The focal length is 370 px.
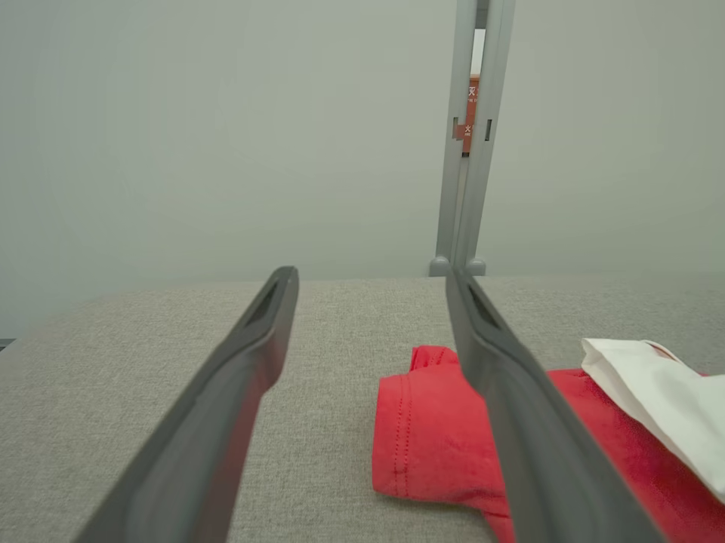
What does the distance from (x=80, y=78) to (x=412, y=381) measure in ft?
2.250

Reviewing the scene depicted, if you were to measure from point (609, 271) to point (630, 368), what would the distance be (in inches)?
25.29

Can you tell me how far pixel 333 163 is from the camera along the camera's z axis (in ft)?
2.079

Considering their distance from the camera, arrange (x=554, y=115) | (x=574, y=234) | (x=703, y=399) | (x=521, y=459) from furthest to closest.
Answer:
(x=574, y=234)
(x=554, y=115)
(x=703, y=399)
(x=521, y=459)

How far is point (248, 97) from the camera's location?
0.578 meters

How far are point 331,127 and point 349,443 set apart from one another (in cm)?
51.5

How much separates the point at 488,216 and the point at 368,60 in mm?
341

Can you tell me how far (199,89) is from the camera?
1.868 feet

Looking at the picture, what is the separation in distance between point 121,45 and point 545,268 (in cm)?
83.3

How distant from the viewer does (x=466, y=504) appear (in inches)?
7.17

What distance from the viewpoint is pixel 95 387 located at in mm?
272

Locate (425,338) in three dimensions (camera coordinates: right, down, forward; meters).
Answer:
(0.053, 0.056, 0.309)

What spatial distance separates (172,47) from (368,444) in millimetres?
619

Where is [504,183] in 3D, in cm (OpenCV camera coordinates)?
(25.3, -15.8, 65.1)

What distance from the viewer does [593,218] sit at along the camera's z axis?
686 mm

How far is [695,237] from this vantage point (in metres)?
0.712

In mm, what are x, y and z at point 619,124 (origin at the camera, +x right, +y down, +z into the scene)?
(433, -249, 603)

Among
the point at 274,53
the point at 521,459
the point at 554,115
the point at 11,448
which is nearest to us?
the point at 521,459

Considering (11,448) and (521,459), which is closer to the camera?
(521,459)

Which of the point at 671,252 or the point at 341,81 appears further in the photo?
the point at 671,252

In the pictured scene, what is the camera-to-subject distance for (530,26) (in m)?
0.534

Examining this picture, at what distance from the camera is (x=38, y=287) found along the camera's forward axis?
0.727 metres
